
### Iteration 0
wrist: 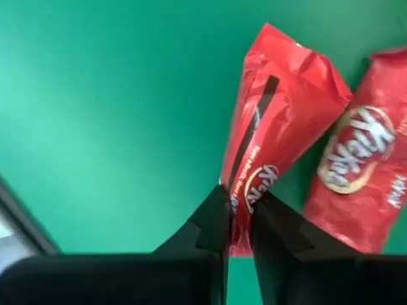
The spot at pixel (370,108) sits 3.4 inches from the camera.
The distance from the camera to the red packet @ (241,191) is 3.3 inches.

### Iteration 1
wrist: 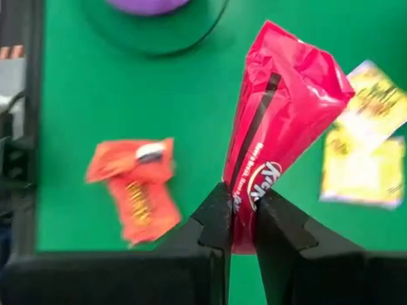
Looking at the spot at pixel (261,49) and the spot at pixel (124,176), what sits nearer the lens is the spot at pixel (261,49).
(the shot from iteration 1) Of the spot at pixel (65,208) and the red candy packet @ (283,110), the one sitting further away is the spot at pixel (65,208).
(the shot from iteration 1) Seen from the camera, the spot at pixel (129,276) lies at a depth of 1.4 inches.

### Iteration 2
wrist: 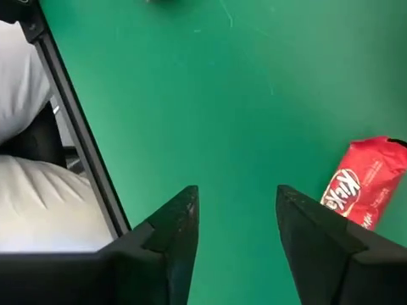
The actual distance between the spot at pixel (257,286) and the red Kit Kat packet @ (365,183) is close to 4.3 inches.
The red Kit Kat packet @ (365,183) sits 6.0 inches from the camera.
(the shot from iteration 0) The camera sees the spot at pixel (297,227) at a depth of 2.6 inches.

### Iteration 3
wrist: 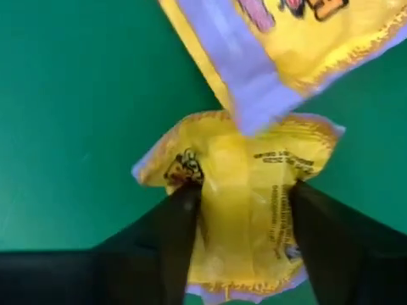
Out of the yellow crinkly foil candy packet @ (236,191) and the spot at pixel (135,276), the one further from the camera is the yellow crinkly foil candy packet @ (236,191).
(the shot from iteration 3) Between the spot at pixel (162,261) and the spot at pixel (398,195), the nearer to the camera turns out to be the spot at pixel (162,261).
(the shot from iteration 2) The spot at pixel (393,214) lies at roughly 6.5 inches from the camera.
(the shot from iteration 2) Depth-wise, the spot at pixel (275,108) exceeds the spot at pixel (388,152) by 1.6 inches.
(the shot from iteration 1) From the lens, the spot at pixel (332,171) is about 11.0 inches away.
